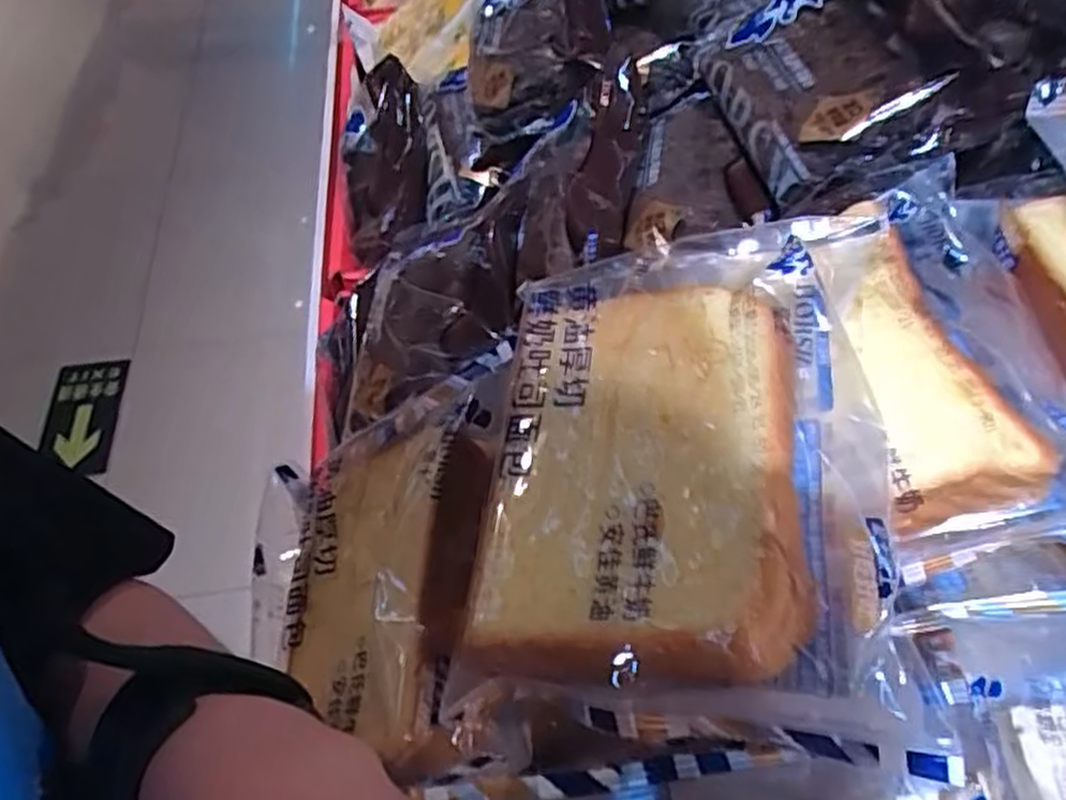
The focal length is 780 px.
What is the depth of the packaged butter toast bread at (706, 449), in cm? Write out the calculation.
Endpoints: (782, 221), (782, 730)
True size: about 14.3 cm
Apparent size = 730 - 221 = 509 px
Depth = focal length * true size / apparent size = 780 * 14.3 / 509 = 21.9 cm
